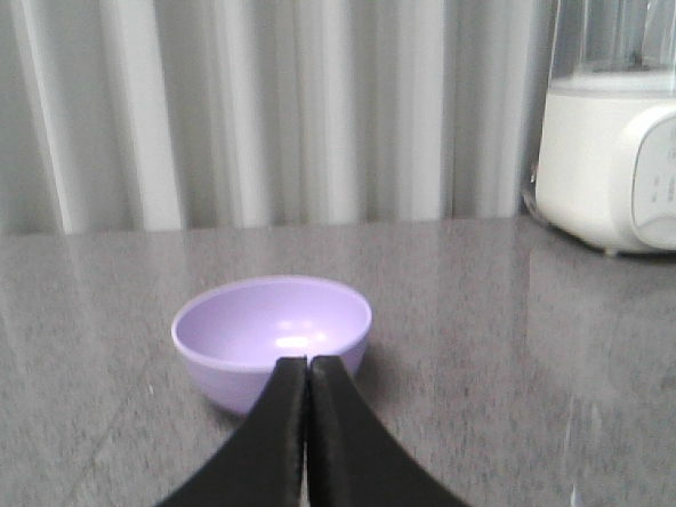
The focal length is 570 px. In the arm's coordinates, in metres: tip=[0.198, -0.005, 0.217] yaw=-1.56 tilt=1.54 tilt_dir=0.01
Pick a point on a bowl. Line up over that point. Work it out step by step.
Bowl: at (270, 324)
Going straight down, the gripper lands: below the image
Offset right in the image ≈ -0.034 m
Offset up in the image ≈ 0.278 m
Image right, in the arm's axes = (cos(yaw), sin(yaw)) = (cos(-1.56), sin(-1.56)) = (0.011, -1.000)
Image up, in the arm's axes = (-sin(yaw), cos(yaw)) = (1.000, 0.011)
Move = offset right × image right + offset up × image up = -0.034 × (0.011, -1.000) + 0.278 × (1.000, 0.011) = (0.278, 0.037) m
New position = tip + move = (0.198, -0.005) + (0.278, 0.037) = (0.476, 0.032) m
Distance to move = √(0.278² + 0.037²) = 0.280 m
Lined up already (within 0.02 m)? 0.280 ≥ 0.02, so no
